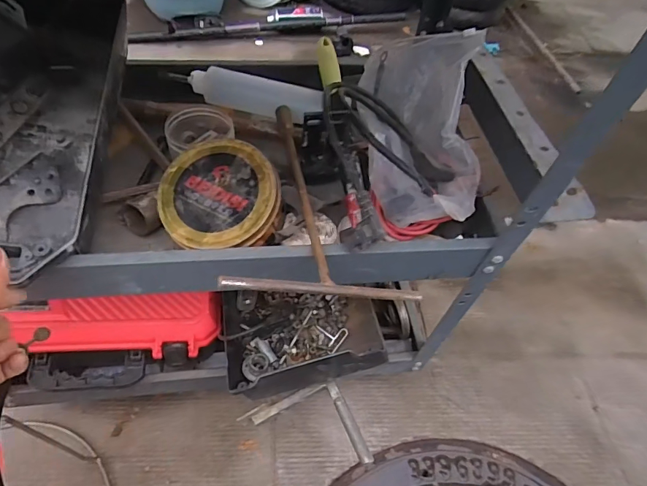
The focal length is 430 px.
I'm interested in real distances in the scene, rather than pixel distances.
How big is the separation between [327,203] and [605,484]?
0.709 metres

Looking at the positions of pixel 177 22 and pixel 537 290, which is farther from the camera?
pixel 177 22

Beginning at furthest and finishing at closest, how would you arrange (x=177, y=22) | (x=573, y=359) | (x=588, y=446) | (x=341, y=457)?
(x=177, y=22)
(x=573, y=359)
(x=588, y=446)
(x=341, y=457)

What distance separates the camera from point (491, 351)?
33.84 inches

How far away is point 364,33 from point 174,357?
4.319 feet

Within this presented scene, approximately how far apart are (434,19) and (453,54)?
13.8 centimetres

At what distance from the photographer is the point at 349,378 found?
78.2 cm

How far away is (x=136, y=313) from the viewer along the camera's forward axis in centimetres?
59.4

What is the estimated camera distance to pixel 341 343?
62.5cm

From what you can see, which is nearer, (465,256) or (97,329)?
(465,256)

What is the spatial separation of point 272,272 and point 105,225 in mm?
207

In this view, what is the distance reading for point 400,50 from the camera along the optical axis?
1.788 ft

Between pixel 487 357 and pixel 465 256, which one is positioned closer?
pixel 465 256

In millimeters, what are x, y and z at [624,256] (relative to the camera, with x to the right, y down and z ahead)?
(736, 36, 1074)

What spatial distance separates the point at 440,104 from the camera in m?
0.518

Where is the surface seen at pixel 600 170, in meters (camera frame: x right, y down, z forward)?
(0.764, -0.197, 1.220)

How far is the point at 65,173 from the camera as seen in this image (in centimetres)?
46.5

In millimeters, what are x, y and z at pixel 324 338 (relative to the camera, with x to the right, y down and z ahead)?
(1, 142, 626)

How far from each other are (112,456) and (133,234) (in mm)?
417

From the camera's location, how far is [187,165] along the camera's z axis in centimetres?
44.9

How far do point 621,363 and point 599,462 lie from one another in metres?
0.228

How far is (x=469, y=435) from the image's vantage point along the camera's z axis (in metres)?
0.754

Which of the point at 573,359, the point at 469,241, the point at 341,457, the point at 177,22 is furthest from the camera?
the point at 177,22
